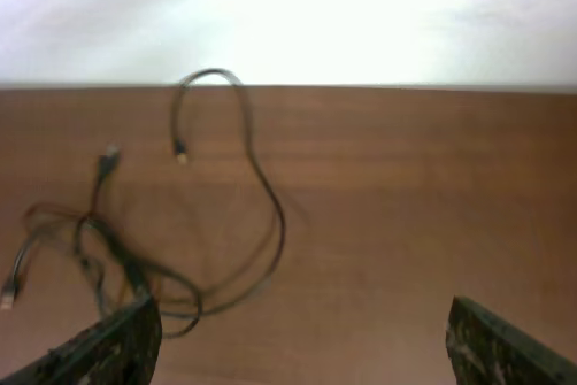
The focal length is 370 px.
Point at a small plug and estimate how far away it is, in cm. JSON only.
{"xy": [10, 287], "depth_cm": 46.6}
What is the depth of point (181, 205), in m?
0.491
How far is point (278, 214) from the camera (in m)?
0.479
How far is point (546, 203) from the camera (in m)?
0.464
